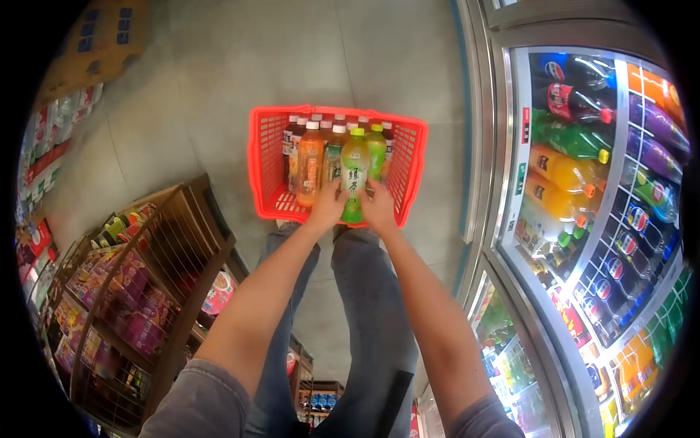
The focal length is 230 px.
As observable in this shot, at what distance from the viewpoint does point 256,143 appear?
1.542 feet

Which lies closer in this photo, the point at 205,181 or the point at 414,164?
the point at 414,164

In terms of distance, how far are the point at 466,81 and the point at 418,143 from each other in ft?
1.04

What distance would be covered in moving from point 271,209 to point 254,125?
236mm

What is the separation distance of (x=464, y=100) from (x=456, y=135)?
12.2 cm

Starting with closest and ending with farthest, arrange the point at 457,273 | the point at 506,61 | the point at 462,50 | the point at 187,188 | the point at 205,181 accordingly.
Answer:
the point at 506,61
the point at 462,50
the point at 187,188
the point at 205,181
the point at 457,273

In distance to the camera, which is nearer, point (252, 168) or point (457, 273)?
point (252, 168)

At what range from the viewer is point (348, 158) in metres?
0.47

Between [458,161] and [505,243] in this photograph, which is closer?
[505,243]

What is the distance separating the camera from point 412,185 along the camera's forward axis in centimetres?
52.5

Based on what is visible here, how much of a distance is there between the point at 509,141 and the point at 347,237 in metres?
0.55

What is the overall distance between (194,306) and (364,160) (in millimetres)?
662

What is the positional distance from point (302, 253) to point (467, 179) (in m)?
0.60

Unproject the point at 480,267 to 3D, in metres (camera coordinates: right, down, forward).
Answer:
(0.458, 0.196, 0.728)

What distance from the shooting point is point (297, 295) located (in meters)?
0.53

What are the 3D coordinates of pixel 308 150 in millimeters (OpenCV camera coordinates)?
(-112, -151, 507)

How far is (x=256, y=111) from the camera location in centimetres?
43.4

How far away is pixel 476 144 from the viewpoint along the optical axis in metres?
0.59

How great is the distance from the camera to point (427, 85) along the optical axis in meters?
0.59

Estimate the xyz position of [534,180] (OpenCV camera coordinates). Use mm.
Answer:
(503, -96, 484)

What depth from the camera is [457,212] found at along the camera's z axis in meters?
0.82

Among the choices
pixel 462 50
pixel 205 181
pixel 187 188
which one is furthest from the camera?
pixel 205 181

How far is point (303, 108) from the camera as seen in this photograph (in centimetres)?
43.2
